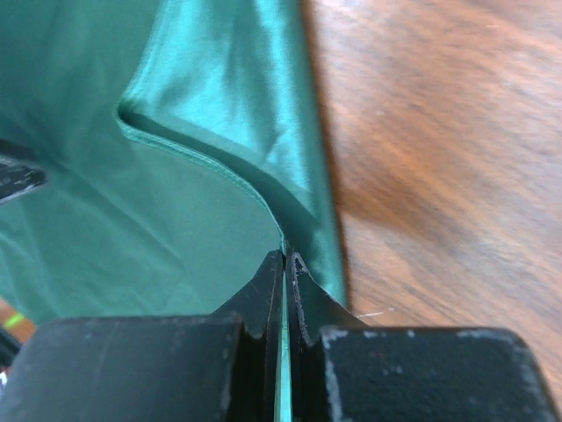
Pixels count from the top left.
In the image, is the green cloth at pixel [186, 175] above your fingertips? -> yes
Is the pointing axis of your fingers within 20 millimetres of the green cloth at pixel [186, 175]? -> no
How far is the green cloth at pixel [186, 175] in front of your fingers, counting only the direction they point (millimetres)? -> 65 millimetres
